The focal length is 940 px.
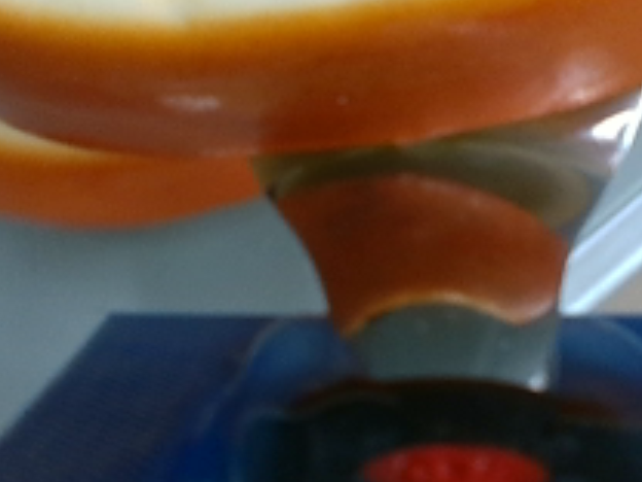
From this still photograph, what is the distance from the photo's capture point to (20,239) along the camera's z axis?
15.2 centimetres

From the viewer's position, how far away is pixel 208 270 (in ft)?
0.489

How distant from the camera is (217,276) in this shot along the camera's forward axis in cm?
14.9

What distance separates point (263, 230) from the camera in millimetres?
151

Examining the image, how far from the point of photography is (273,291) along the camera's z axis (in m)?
0.148

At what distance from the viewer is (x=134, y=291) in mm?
148

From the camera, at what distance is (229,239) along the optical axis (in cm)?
15.0

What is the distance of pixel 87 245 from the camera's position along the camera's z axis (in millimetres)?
150
